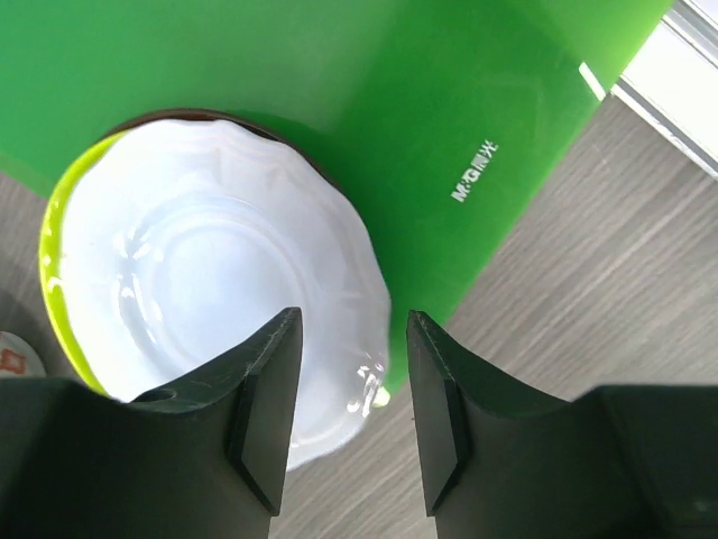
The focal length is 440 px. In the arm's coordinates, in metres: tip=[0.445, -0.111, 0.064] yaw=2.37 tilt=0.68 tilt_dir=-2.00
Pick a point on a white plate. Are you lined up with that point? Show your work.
White plate: at (203, 229)
Where the gripper would land if lowered straight down: (366, 305)
Offset right in the image ≈ -0.067 m
Offset up in the image ≈ 0.027 m
Image right, in the arm's axes = (cos(yaw), sin(yaw)) = (cos(2.37), sin(2.37)) = (-0.717, 0.697)
Image up, in the arm's axes = (-sin(yaw), cos(yaw)) = (-0.697, -0.717)
Move = offset right × image right + offset up × image up = -0.067 × (-0.717, 0.697) + 0.027 × (-0.697, -0.717) = (0.029, -0.066) m
Goal = tip + move = (0.445, -0.111) + (0.029, -0.066) = (0.474, -0.177) m
Distance to move = √(0.029² + (-0.066)²) = 0.072 m
Lined up (within 0.02 m)? 0.072 ≥ 0.02, so no
